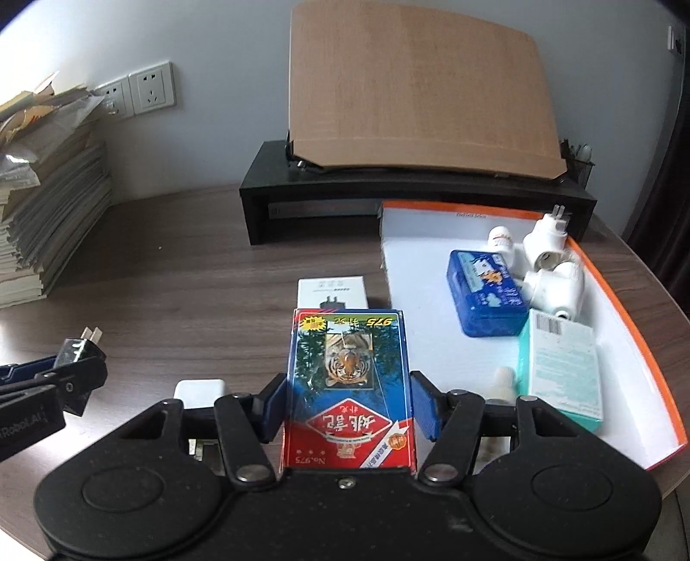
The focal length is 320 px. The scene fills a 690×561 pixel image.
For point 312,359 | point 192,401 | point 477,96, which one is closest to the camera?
point 312,359

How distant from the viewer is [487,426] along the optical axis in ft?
0.288

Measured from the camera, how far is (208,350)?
26.0 centimetres

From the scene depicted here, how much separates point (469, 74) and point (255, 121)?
1.115 ft

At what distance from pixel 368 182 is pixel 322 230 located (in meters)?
0.093

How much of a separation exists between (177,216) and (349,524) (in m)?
0.505

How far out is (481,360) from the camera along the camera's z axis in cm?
25.1

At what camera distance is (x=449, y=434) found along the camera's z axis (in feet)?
0.233

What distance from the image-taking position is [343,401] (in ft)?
0.419

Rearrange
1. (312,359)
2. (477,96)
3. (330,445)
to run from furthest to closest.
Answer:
(477,96) > (312,359) > (330,445)

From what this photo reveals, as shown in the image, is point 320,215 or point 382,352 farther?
point 320,215

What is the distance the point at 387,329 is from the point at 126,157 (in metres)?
0.600

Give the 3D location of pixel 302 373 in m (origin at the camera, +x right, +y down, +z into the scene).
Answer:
(-0.019, 0.030, 0.135)

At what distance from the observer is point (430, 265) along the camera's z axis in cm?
34.0

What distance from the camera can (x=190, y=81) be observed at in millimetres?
388

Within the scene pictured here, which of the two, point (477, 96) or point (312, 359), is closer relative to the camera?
point (312, 359)

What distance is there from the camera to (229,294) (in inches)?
12.22

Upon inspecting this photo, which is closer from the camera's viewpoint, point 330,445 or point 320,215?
point 330,445

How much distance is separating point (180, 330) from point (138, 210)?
34.8 centimetres

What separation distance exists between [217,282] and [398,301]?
0.622 feet

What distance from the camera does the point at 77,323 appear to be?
0.904ft

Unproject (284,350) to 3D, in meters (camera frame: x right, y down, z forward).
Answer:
(-0.052, 0.040, 0.262)

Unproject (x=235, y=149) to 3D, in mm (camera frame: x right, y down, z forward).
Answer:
(-190, -261, 484)
